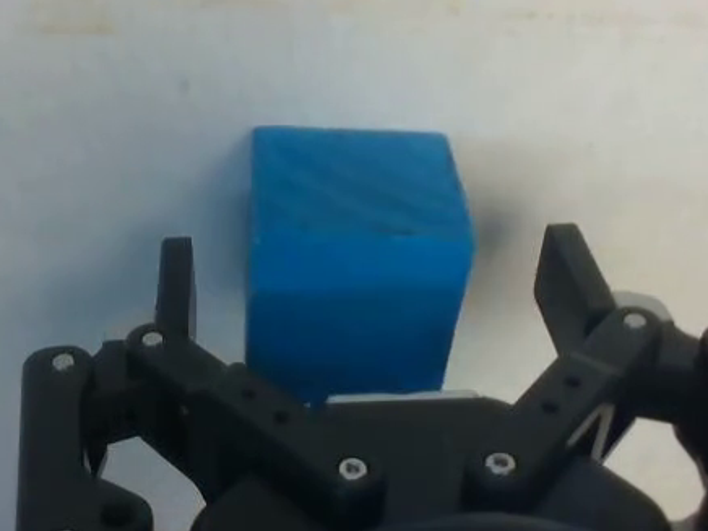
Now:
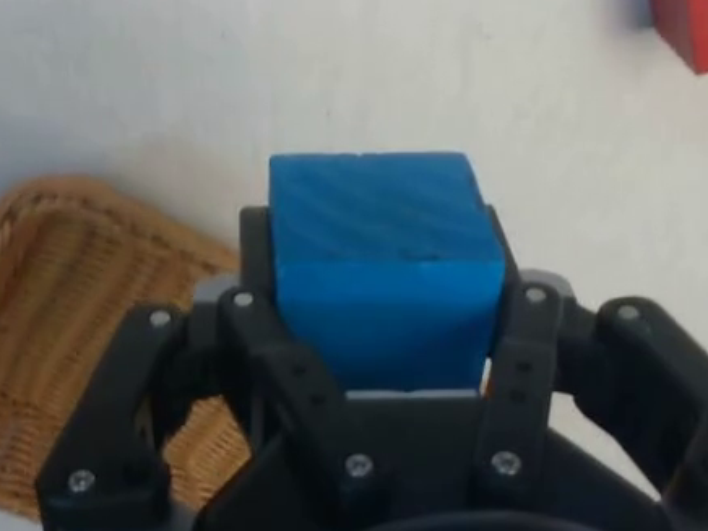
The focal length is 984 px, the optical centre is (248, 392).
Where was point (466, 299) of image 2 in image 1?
moved
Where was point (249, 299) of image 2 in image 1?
moved
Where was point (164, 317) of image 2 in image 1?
moved
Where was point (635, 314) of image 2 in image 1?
moved
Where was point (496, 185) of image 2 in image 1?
out of view
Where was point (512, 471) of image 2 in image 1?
moved
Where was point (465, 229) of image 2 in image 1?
moved
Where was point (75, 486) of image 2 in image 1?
moved
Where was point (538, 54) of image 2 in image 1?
[645, 476]
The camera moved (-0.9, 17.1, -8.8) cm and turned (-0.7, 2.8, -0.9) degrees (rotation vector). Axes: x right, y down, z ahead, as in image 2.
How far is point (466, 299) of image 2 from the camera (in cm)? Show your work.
In image 1: it moved, so can't triangulate
Depth ≈ 18.2 cm
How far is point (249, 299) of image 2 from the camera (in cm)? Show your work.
In image 1: it moved, so can't triangulate
Depth ≈ 18.1 cm
